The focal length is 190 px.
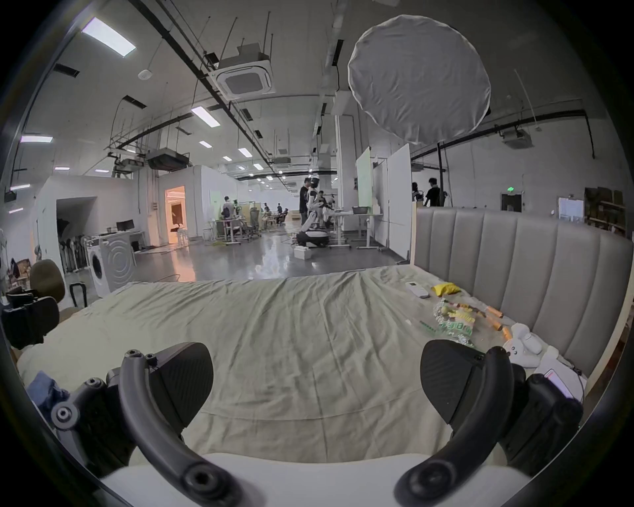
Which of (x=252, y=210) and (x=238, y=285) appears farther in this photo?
(x=252, y=210)

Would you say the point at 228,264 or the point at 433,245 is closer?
the point at 433,245

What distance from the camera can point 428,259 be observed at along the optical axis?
88.7cm

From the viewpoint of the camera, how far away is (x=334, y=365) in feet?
1.259

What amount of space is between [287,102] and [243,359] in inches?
290.25

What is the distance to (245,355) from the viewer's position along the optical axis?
0.410 meters

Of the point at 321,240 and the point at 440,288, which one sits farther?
the point at 321,240

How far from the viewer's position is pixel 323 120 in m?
5.908

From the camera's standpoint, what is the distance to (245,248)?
4.523m

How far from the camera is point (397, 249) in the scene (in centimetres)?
297.4

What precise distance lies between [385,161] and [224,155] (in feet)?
21.653

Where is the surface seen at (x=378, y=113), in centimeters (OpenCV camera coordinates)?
(38.2, -87.2, 91.5)

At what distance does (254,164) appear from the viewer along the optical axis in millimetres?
7034

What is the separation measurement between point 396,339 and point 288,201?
23.923 ft

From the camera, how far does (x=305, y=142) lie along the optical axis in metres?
7.112

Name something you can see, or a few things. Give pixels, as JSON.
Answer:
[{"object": "white plush toy", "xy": [524, 343]}, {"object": "padded headboard", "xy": [514, 267]}]

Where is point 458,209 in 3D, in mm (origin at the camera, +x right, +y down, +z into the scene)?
(624, -195, 664)

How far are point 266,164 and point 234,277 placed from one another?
6.184 m
